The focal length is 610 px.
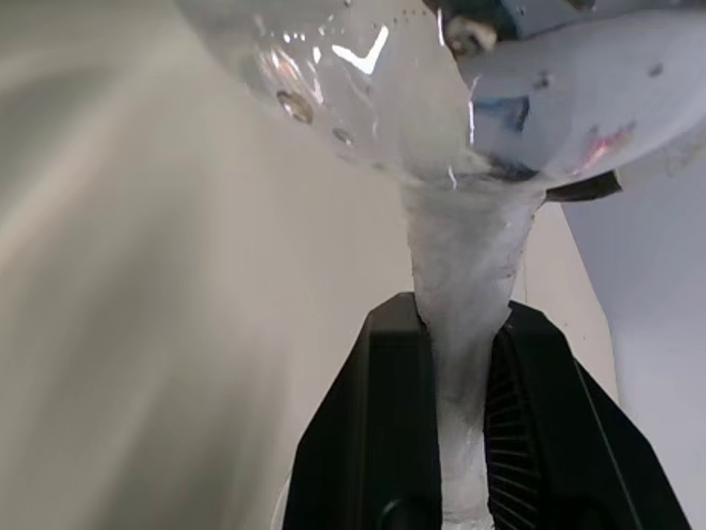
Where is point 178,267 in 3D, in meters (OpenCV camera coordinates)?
(-0.037, 0.000, 0.131)

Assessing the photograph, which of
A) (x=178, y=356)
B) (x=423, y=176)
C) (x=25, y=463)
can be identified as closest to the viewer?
(x=423, y=176)

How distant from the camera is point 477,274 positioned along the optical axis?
7.3 cm

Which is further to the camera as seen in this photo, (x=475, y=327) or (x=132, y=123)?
(x=132, y=123)

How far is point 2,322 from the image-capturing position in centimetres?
9.6

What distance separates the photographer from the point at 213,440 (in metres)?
0.13

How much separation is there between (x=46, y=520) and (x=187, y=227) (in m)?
0.06

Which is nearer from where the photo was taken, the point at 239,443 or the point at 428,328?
the point at 428,328

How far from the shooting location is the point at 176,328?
12.6 cm

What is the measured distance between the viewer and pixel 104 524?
10.2 centimetres

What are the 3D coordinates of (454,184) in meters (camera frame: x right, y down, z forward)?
(0.011, -0.009, 0.067)

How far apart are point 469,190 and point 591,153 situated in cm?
1.4

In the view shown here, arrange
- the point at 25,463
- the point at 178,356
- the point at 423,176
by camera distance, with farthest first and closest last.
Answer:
the point at 178,356 → the point at 25,463 → the point at 423,176

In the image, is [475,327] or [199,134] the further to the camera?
[199,134]

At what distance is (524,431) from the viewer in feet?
0.22

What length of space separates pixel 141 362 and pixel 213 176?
5.0 centimetres

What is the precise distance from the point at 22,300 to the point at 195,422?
42 mm

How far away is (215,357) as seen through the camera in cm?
13.4

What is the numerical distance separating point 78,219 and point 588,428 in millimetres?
93

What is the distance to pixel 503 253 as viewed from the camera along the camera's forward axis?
7.1 centimetres

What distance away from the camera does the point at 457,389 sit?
3.32 inches

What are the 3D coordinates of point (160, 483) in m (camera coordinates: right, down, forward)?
(-0.035, 0.040, 0.113)
